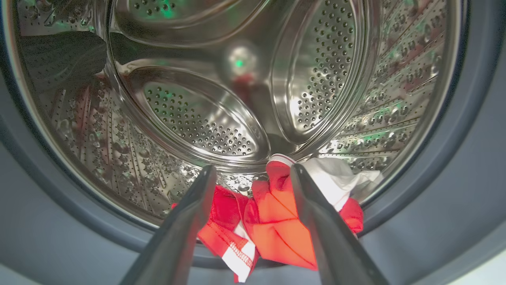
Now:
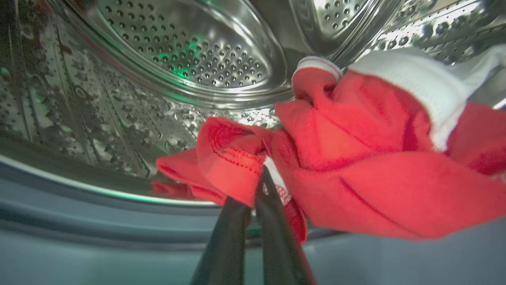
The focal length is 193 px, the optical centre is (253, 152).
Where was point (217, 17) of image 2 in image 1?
[224, 109]
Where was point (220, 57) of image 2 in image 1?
[222, 133]
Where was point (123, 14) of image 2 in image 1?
[160, 96]
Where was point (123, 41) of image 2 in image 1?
[153, 113]
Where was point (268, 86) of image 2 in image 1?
[254, 158]
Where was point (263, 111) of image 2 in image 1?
[248, 176]
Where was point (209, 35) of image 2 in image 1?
[216, 118]
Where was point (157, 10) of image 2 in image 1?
[185, 99]
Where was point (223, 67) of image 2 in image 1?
[223, 141]
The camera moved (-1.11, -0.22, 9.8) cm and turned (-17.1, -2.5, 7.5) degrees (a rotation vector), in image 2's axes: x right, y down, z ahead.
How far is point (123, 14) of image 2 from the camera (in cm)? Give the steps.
In image 1: (160, 96)
Lens distortion: too large to triangulate
Depth by eye ≈ 28.2 cm
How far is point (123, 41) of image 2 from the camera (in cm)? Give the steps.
In image 1: (153, 113)
Lens distortion: too large to triangulate
Depth by eye ≈ 31.1 cm
